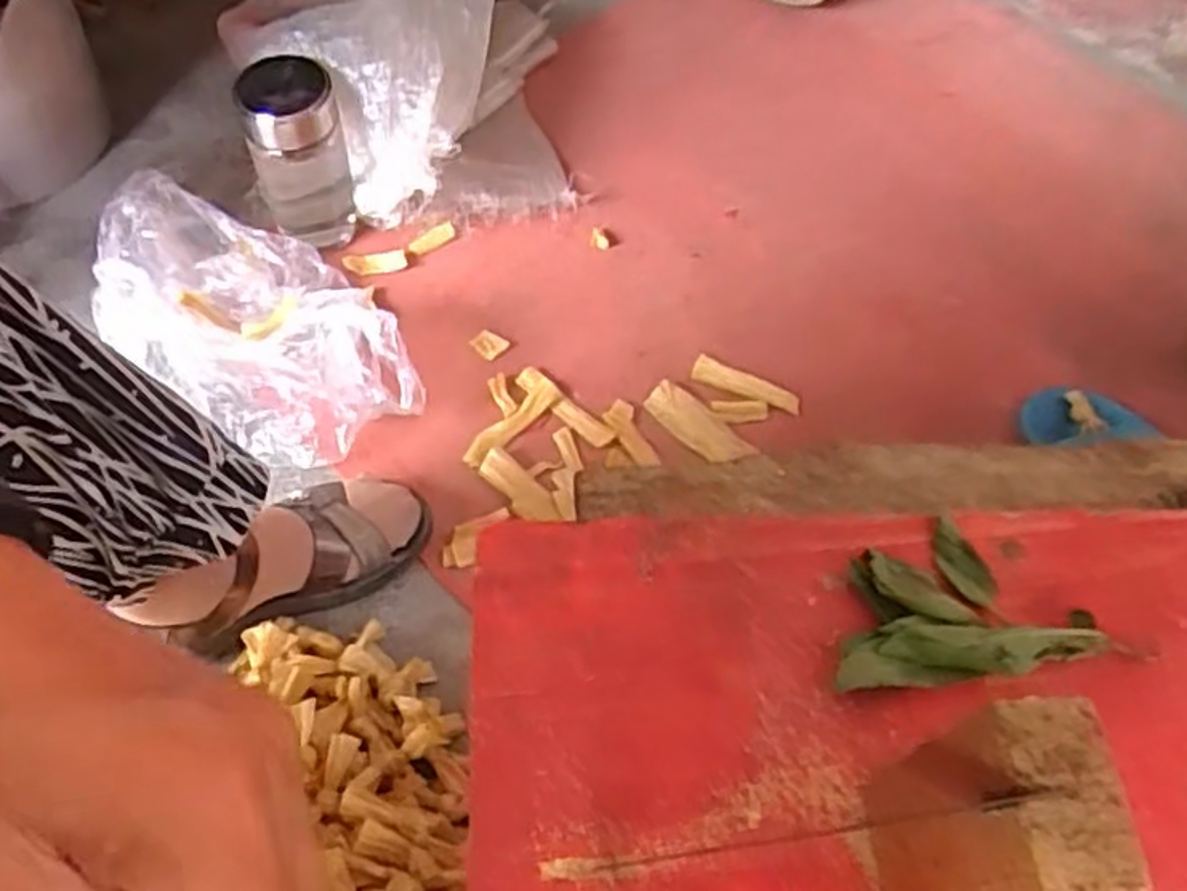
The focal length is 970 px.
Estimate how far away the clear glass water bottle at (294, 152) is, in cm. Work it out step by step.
Opposite edges: (274, 56), (322, 249)
Actual size ≈ 16.5 cm
Size in the image = sqrt((322 - 274)^2 + (249 - 56)^2) = 199 px
Distance from the camera = focal length * actual size / size in the image = 970 * 16.5 / 199 = 80.4 cm
